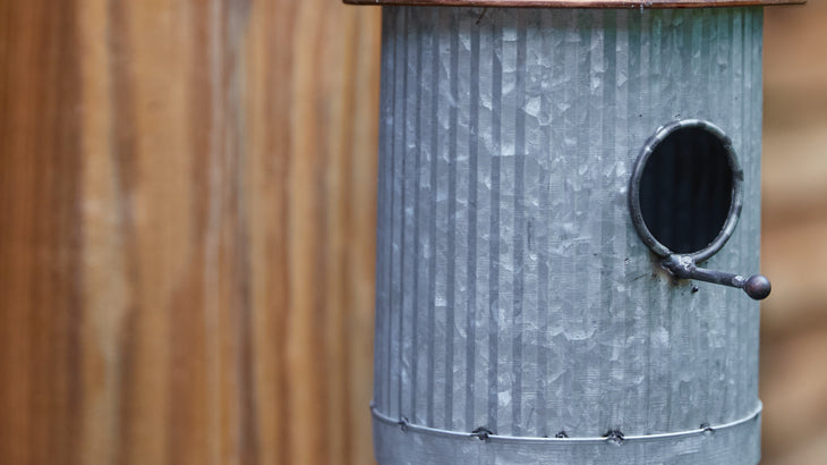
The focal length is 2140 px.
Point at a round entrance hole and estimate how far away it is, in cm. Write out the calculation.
Position in the image: (685, 189)
Endpoints: (680, 254), (692, 120)
Apparent size = √((692 - 680)² + (254 - 120)²) = 135 px
Actual size ≈ 4.7 cm
Depth = focal length × actual size / apparent size = 2140 × 4.7 / 135 = 74.5 cm
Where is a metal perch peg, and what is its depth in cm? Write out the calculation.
Position in the image: (717, 277)
Endpoints: (662, 262), (770, 290)
Apparent size = √((770 - 662)² + (290 - 262)²) = 112 px
Actual size ≈ 3.4 cm
Depth = focal length × actual size / apparent size = 2140 × 3.4 / 112 = 65.0 cm
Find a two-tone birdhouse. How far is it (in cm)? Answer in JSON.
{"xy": [570, 127], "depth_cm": 64.5}
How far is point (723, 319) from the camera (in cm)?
67.2
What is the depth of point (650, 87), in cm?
65.0
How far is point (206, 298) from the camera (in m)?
0.72
